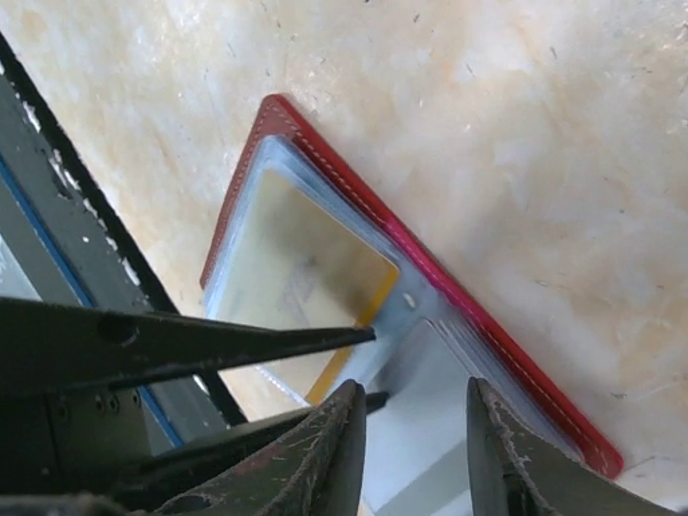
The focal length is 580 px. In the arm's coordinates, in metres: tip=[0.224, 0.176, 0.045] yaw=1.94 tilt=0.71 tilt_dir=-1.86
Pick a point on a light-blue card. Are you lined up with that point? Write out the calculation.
Light-blue card: at (419, 448)
Going straight down, the gripper lands at: (476, 341)
Gap right in the image: about -0.016 m
Gap up in the image: about -0.043 m
Image right, in the arm's axes = (cos(yaw), sin(yaw)) = (cos(1.94), sin(1.94)) = (-0.361, 0.933)
Image up, in the arm's axes = (-sin(yaw), cos(yaw)) = (-0.933, -0.361)
Move = gap right * image right + gap up * image up = -0.016 * (-0.361, 0.933) + (-0.043) * (-0.933, -0.361) = (0.046, 0.001) m
Goal = tip + move = (0.224, 0.176) + (0.046, 0.001) = (0.270, 0.177) m
Length of the move = sqrt(0.046^2 + 0.001^2) = 0.046 m
Lined up (within 0.02 m)? 0.046 >= 0.02, so no
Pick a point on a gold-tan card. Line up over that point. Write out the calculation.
Gold-tan card: at (298, 274)
Going straight down, the gripper lands at: (476, 341)
Gap right in the image: about -0.072 m
Gap up in the image: about 0.004 m
Image right, in the arm's axes = (cos(yaw), sin(yaw)) = (cos(1.94), sin(1.94)) = (-0.361, 0.933)
Image up, in the arm's axes = (-sin(yaw), cos(yaw)) = (-0.933, -0.361)
Move = gap right * image right + gap up * image up = -0.072 * (-0.361, 0.933) + 0.004 * (-0.933, -0.361) = (0.022, -0.069) m
Goal = tip + move = (0.224, 0.176) + (0.022, -0.069) = (0.246, 0.107) m
Length of the move = sqrt(0.022^2 + (-0.069)^2) = 0.072 m
Lined up to begin with (within 0.02 m)? 0.072 >= 0.02, so no
